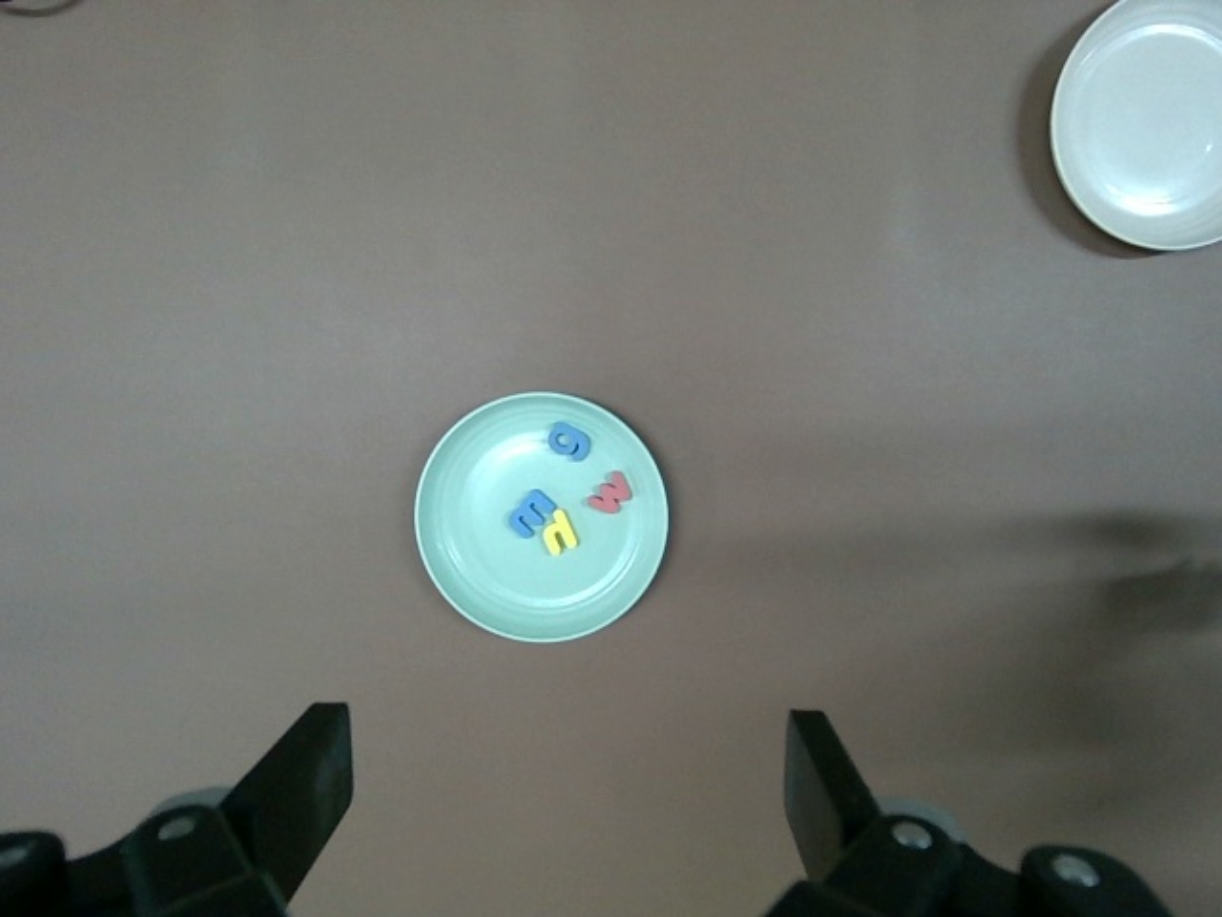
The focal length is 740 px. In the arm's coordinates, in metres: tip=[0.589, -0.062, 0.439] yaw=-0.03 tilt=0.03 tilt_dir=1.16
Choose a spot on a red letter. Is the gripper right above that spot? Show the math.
Red letter: at (611, 493)
Where the gripper would land: (599, 510)
Gap right in the picture ~ 0.010 m
Gap up in the picture ~ 0.013 m
Picture right, in the arm's axes = (cos(yaw), sin(yaw)) = (cos(-0.03), sin(-0.03)) = (1.000, -0.030)
Picture up, in the arm's axes = (-sin(yaw), cos(yaw)) = (0.030, 1.000)
Move = gap right * picture right + gap up * picture up = 0.010 * (1.000, -0.030) + 0.013 * (0.030, 1.000) = (0.010, 0.013) m
Target = tip + move = (0.589, -0.062) + (0.010, 0.013) = (0.599, -0.049) m
Distance to move = sqrt(0.010**2 + 0.013**2) = 0.016 m
Lined up (within 0.02 m)? 0.016 < 0.02, so yes
